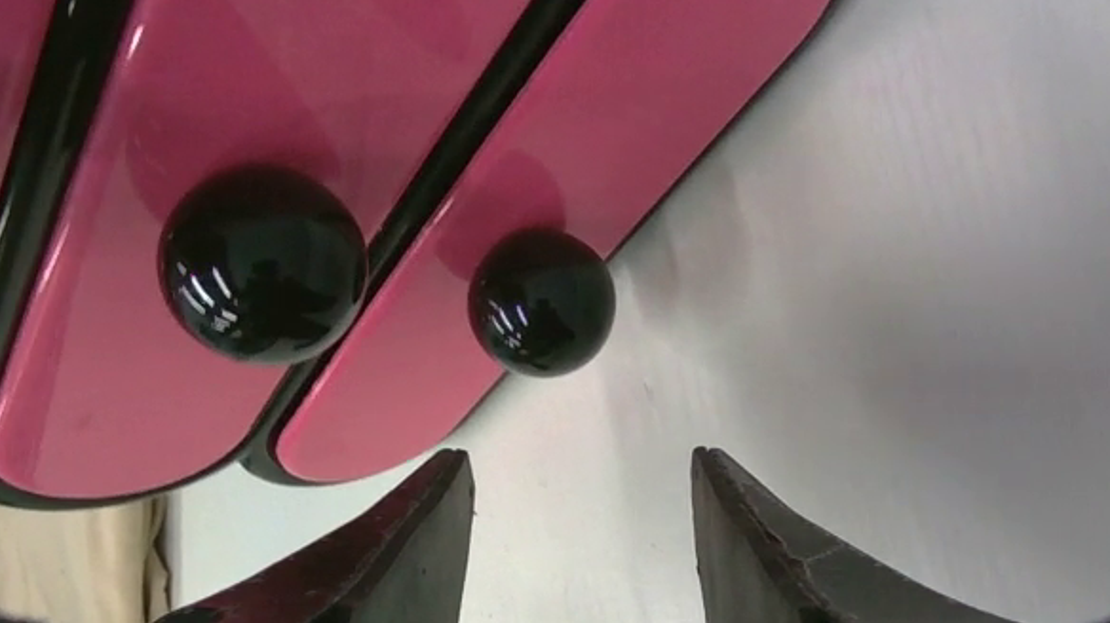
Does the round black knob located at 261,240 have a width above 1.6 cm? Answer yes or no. yes
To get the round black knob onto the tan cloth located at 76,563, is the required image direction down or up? down
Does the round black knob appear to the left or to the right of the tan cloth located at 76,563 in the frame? right
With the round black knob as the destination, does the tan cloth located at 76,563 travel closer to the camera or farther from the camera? closer
